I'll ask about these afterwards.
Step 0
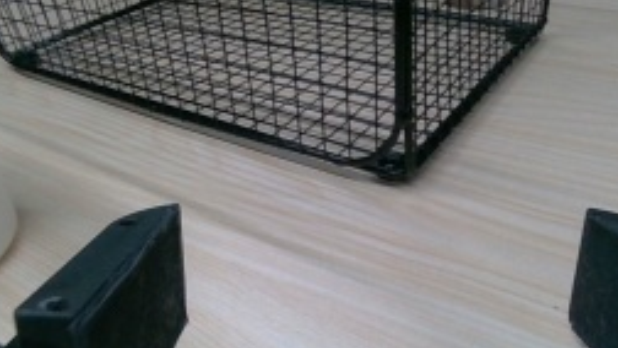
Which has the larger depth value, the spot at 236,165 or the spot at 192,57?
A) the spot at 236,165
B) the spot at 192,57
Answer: B
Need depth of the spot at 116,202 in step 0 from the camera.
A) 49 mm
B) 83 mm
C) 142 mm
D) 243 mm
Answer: D
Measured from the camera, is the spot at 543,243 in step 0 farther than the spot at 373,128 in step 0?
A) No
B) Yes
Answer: A
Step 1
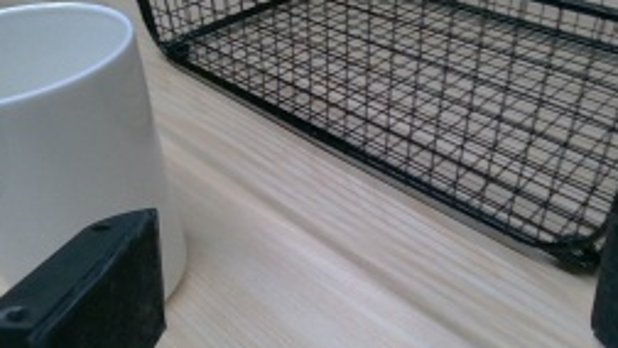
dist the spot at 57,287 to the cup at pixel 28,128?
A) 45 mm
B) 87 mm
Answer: B
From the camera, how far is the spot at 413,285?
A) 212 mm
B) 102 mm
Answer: A
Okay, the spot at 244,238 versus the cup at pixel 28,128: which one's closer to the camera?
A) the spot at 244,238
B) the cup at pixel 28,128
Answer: B
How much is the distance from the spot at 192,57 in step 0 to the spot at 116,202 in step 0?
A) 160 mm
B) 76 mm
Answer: A
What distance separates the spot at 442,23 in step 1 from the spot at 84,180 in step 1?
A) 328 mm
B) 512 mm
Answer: A
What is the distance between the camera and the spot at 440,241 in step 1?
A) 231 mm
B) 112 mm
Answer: A
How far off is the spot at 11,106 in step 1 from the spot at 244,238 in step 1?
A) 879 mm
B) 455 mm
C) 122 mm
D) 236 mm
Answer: C
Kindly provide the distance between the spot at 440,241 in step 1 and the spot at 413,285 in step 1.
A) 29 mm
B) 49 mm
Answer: A
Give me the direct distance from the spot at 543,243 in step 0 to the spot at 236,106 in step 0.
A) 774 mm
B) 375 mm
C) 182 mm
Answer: C
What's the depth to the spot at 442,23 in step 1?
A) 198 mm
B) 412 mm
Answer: B
